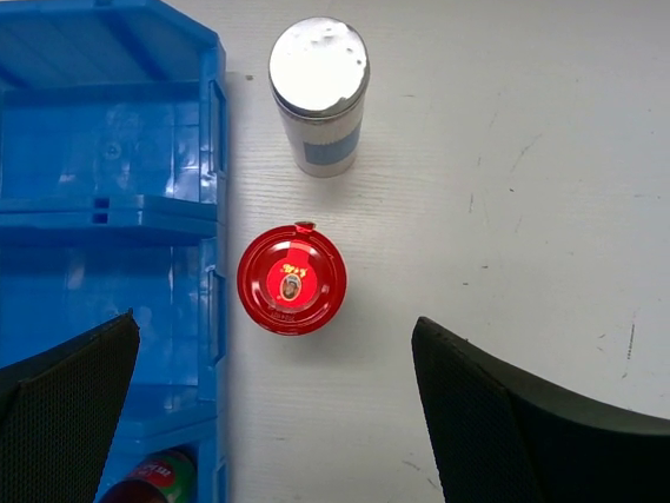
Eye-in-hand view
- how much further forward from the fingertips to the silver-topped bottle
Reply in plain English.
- Approx. 18.1 cm.
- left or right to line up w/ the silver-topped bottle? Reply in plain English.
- The answer is right.
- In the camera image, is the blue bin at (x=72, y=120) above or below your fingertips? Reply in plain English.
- The blue bin at (x=72, y=120) appears above the fingertips in the camera image.
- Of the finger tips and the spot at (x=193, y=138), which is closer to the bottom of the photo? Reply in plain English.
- The finger tips are nearer the bottom of the photo than the spot at (x=193, y=138).
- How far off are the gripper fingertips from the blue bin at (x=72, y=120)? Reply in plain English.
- About 38.4 cm straight-line.
